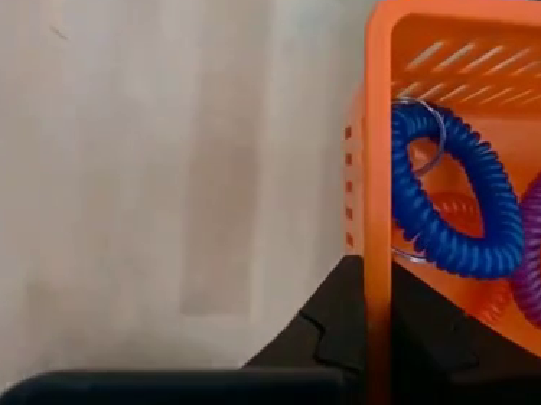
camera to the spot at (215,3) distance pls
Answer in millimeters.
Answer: 313 mm
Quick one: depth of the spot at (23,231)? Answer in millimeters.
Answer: 296 mm
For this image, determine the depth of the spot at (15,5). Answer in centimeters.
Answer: 28.1 cm
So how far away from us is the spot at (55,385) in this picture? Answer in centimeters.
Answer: 3.7 cm
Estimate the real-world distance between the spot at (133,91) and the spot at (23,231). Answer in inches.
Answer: 4.2 in
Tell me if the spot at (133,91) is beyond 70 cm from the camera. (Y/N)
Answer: N
